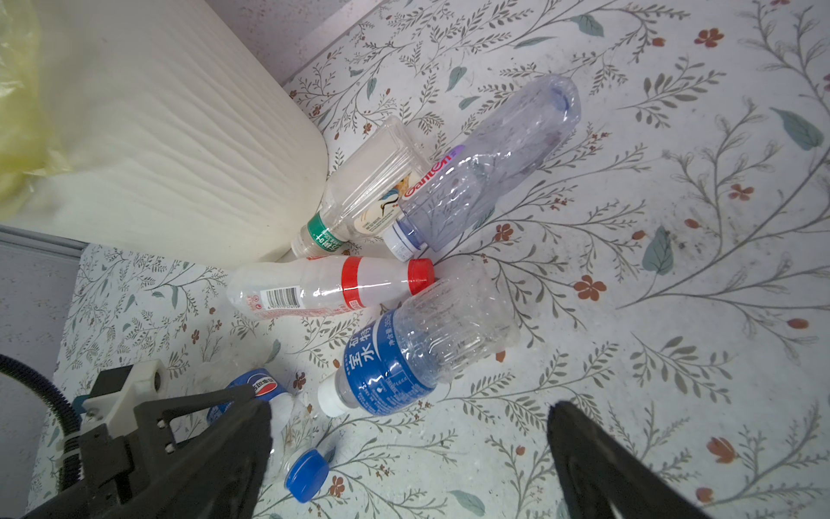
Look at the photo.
Question: In OpenGL-style texture coordinates with v = 0 at the bottom of the image, which has the greater v, the blue-labelled bottle at 405,355 or the green-labelled bottle at 359,197?
Answer: the green-labelled bottle

Question: Sorting the green-labelled bottle at 359,197 and the red-capped bottle at 327,288 by pixel row counted from the top, smallest first, which ends up first in the list: the red-capped bottle at 327,288 or the green-labelled bottle at 359,197?
Answer: the green-labelled bottle

